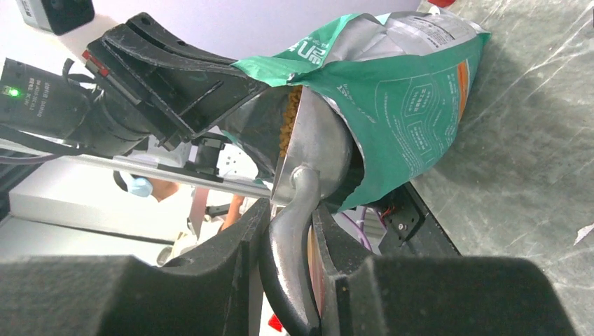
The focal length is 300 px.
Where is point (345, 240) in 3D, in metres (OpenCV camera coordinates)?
(0.013, 0.022, 0.091)

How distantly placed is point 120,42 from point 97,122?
0.322ft

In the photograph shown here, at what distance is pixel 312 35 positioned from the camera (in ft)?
0.840

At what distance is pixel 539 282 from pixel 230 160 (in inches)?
21.91

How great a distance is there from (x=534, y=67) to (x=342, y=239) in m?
0.382

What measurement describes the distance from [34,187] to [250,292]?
3737 millimetres

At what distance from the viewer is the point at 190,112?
0.846 feet

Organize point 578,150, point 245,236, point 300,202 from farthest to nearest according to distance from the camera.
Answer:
point 578,150
point 300,202
point 245,236

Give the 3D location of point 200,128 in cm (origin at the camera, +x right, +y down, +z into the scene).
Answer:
(-8.8, -3.3, 26.3)

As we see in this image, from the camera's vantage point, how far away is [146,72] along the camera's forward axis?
239 millimetres

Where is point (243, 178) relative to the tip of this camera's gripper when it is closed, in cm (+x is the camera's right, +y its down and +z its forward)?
(-10.6, 0.5, 42.7)

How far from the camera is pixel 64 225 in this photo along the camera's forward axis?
2.999 metres

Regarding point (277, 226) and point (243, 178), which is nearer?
point (277, 226)

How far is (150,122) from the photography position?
0.249 m

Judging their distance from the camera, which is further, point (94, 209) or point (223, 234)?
point (94, 209)

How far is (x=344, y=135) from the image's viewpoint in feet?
0.604

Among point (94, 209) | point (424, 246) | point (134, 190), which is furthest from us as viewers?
point (94, 209)

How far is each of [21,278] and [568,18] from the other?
45.9 cm

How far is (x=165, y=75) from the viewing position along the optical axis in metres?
0.247

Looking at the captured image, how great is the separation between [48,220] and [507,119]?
12.487 feet

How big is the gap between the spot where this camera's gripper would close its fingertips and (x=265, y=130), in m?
0.130

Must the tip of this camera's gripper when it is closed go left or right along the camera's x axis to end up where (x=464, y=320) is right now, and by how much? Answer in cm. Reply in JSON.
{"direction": "right", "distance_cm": 2.1}

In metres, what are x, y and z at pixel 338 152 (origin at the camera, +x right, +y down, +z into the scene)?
(0.021, -0.008, 0.176)

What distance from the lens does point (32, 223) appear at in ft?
9.550

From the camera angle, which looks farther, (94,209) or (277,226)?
(94,209)

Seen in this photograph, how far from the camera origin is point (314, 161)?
0.166m

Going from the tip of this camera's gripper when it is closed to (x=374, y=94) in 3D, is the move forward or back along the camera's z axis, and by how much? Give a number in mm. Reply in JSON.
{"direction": "forward", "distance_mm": 93}
